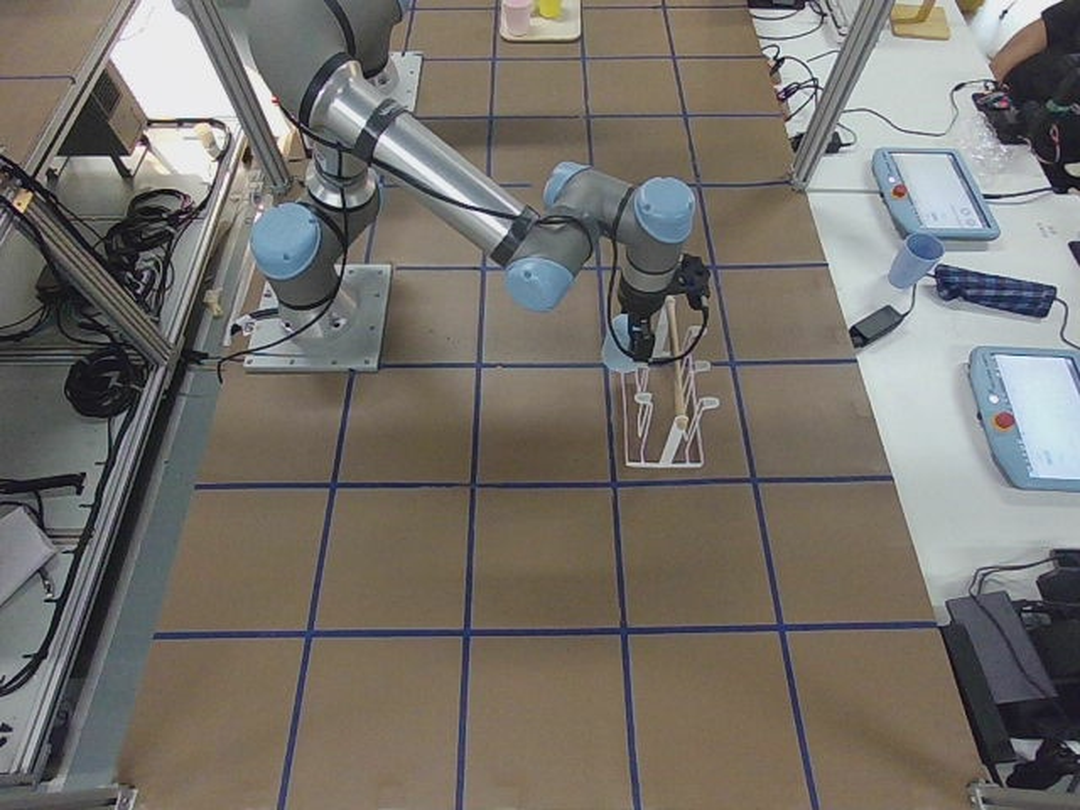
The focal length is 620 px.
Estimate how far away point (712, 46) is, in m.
1.697
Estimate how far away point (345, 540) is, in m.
1.019
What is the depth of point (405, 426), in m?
1.122
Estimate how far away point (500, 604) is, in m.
0.967
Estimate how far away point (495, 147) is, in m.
1.494
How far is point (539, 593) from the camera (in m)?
0.976
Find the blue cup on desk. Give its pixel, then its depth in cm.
(918, 252), 131.2 cm
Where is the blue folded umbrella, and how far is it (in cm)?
(1011, 294), 130.3 cm
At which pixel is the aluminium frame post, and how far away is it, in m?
(864, 37), 1.102 m
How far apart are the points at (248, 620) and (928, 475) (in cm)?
119.8
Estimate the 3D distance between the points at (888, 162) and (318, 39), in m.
1.381
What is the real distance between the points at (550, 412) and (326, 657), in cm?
53.5
